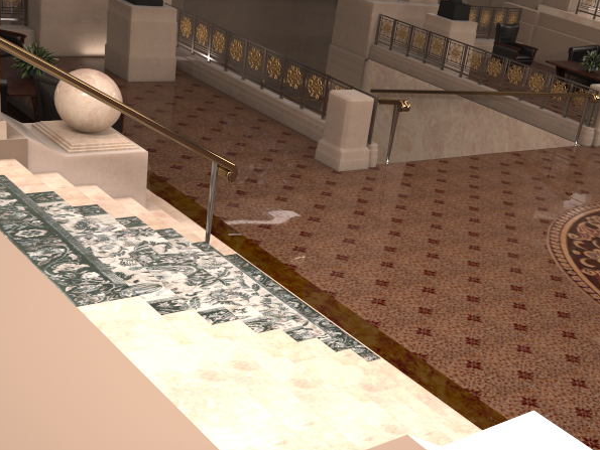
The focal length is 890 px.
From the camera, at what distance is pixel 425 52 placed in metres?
15.4

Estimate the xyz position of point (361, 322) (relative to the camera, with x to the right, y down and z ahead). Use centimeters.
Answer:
(47, 74, 672)

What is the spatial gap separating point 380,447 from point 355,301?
3.49 metres

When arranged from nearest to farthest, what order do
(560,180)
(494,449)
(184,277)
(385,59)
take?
(494,449) < (184,277) < (560,180) < (385,59)

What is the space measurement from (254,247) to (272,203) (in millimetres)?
1133

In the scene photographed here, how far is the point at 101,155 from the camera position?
275 inches

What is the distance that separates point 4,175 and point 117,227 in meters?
0.75

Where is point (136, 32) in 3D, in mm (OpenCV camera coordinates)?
(-2107, -2482, 12198)

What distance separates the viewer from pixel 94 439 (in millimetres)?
3413

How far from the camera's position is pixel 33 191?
19.9 feet

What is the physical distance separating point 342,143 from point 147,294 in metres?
5.45

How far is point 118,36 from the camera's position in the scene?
12.4 metres

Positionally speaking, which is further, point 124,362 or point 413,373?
point 413,373

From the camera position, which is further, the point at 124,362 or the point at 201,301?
the point at 201,301

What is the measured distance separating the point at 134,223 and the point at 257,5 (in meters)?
17.9

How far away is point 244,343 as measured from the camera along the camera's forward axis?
478 cm

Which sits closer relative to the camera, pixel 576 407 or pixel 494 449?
pixel 494 449

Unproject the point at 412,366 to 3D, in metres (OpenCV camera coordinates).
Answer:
(0.80, 1.00, 6.18)

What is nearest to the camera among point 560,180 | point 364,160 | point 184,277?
point 184,277

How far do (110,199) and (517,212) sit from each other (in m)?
4.73

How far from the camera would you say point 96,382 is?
3.79 meters

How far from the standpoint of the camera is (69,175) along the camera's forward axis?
6884 millimetres

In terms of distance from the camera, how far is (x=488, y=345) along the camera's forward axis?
6633mm
